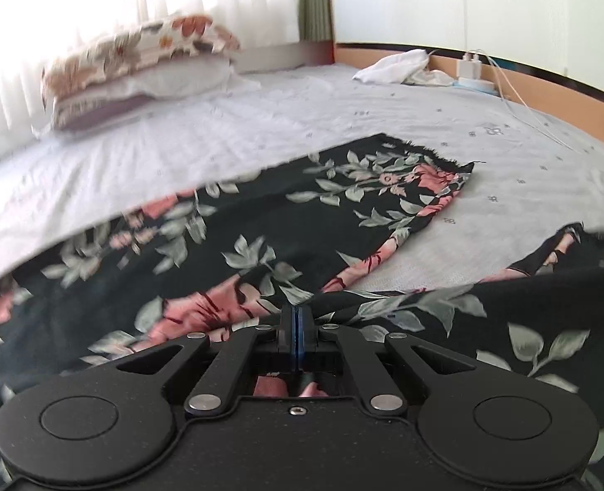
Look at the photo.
> The pants near <258, 233> and point <364, 371>: which of them is farther from the lens?
the pants near <258, 233>
> Point <159, 286> and point <222, 382>: which of them is farther from the lens?
point <159, 286>
> Point <403, 72> and point <102, 382>: which of them is farther from the lens?
point <403, 72>
> Point <189, 245> and point <338, 67>: which of them is farther from the lens?
point <338, 67>
